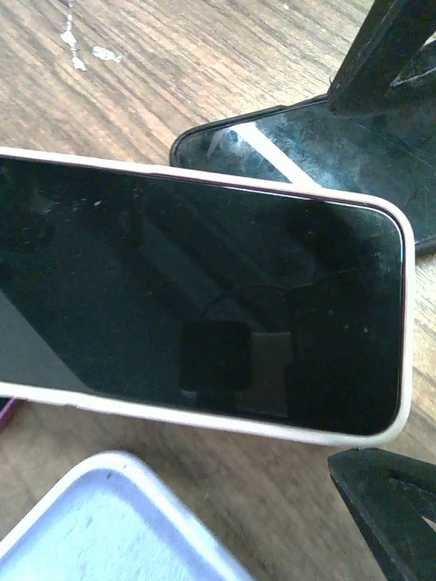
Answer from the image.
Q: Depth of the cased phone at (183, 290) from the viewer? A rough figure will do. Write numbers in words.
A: ten centimetres
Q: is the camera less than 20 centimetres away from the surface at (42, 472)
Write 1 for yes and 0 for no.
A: 1
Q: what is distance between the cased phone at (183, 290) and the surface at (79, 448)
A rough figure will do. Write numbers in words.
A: six centimetres
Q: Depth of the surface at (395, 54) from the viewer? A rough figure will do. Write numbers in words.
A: seven centimetres
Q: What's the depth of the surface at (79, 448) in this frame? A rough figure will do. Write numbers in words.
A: eleven centimetres
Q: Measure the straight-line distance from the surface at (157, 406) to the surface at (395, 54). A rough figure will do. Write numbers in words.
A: ten centimetres
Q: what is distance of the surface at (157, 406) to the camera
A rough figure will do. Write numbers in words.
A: ten centimetres
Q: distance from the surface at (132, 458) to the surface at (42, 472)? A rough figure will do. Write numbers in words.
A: three centimetres
